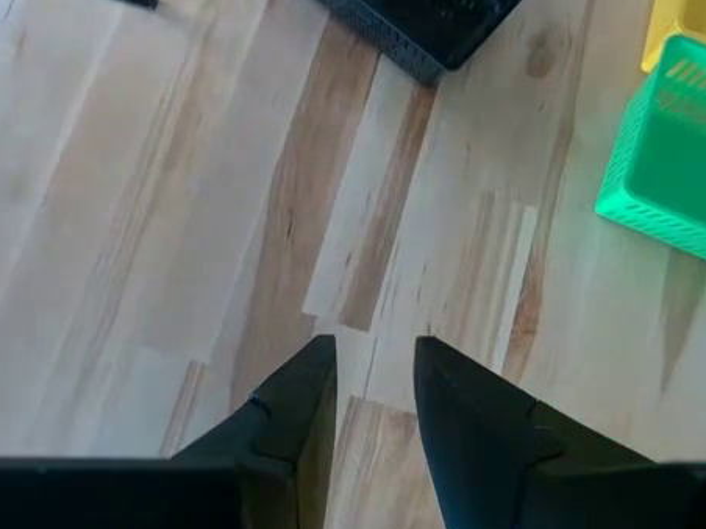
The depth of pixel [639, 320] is 341 mm.
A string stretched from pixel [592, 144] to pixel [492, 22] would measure 111 mm.
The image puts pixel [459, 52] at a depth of 352 mm.
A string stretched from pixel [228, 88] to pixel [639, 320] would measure 319 mm.
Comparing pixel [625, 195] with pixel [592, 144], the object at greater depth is pixel [592, 144].
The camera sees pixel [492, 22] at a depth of 357 mm.
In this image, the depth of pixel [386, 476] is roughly 306 mm.
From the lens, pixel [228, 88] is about 346 mm away.
